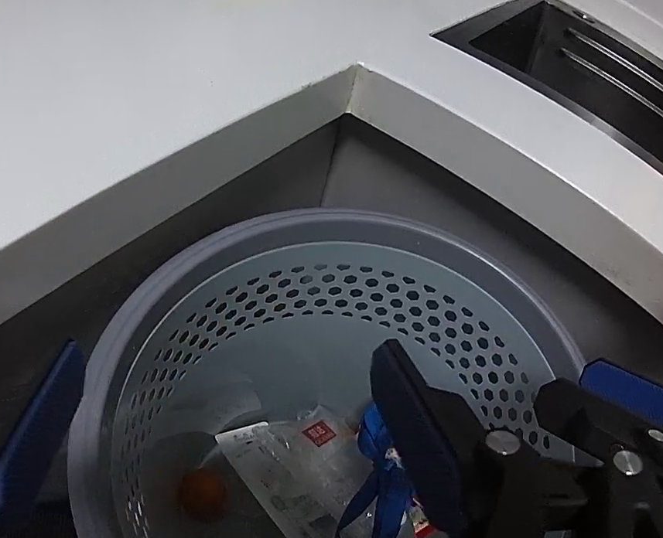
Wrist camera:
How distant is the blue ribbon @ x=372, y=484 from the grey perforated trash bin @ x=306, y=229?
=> Roughly 187 mm.
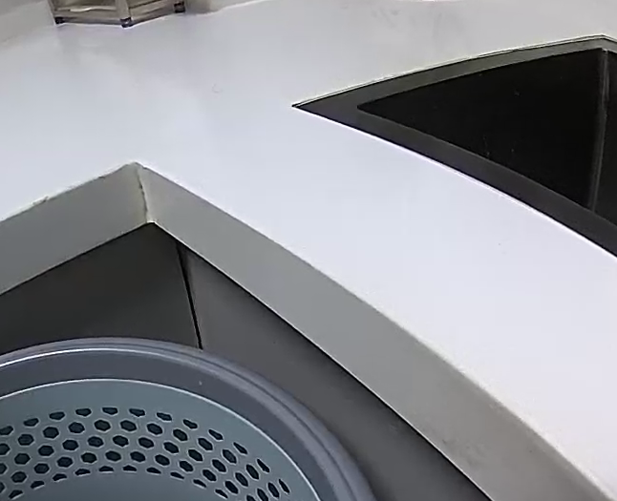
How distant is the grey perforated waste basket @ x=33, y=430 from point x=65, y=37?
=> Roughly 523 mm.
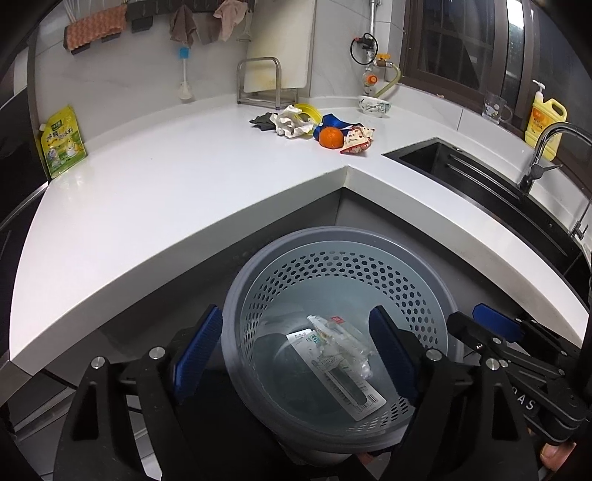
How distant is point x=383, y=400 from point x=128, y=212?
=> Roughly 397 mm.
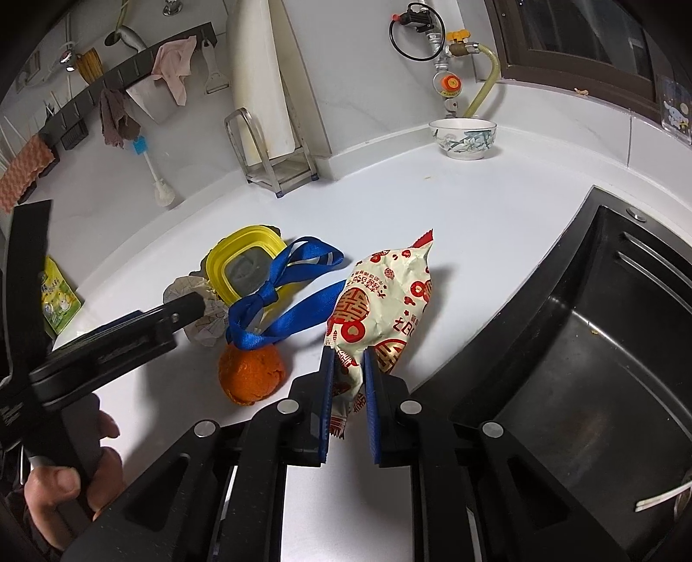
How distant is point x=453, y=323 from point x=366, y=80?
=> Roughly 416 mm.
